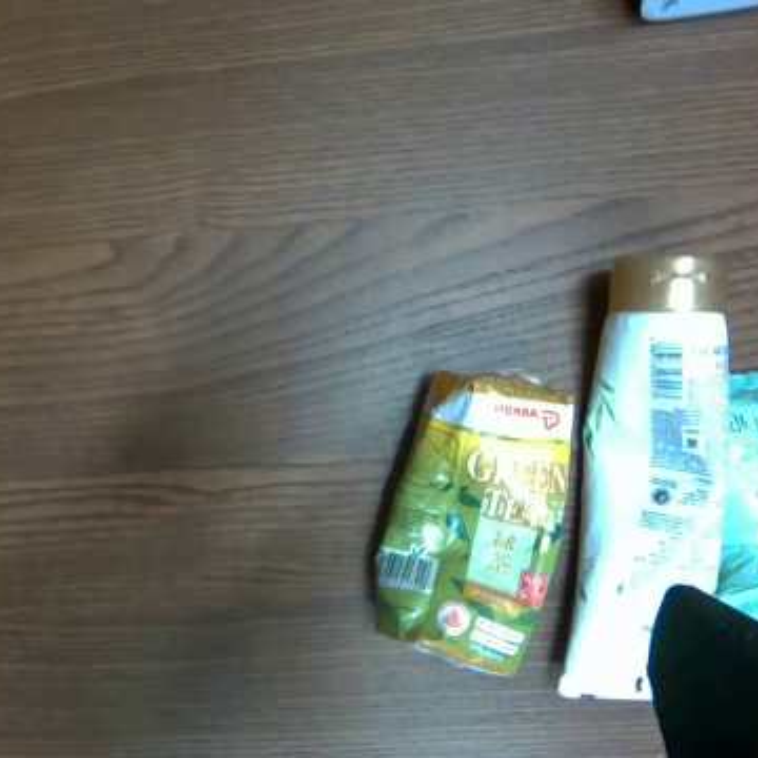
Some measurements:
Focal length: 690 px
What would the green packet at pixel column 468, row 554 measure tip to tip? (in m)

0.128m

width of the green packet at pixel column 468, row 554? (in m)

0.075m

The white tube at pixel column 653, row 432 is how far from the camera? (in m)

0.309m

